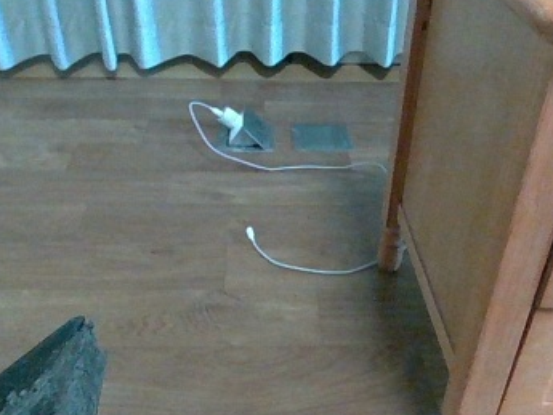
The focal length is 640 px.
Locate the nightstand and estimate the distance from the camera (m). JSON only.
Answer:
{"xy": [486, 143], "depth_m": 0.504}

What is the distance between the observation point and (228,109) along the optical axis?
1.328 m

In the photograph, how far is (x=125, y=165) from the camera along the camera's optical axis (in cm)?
120.6

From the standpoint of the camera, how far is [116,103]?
1.433m

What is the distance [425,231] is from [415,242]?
0.177 ft

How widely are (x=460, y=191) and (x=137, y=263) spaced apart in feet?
1.821

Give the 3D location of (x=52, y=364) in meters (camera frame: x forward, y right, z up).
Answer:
(0.085, -0.030, -0.021)

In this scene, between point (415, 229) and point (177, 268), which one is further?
point (177, 268)

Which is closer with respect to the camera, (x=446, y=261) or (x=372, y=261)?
(x=446, y=261)

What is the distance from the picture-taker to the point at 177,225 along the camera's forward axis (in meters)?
1.056

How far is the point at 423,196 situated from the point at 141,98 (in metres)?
0.890

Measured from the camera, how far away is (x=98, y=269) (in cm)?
95.6

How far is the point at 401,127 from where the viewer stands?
0.813 m

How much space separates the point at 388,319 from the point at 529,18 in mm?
572

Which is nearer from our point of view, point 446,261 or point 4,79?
point 446,261

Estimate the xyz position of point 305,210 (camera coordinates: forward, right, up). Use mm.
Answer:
(1098, 50, -6)

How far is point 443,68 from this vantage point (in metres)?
0.647

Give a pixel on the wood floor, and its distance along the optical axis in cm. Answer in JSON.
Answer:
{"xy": [23, 239], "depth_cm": 101.2}

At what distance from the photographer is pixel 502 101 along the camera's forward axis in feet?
1.541
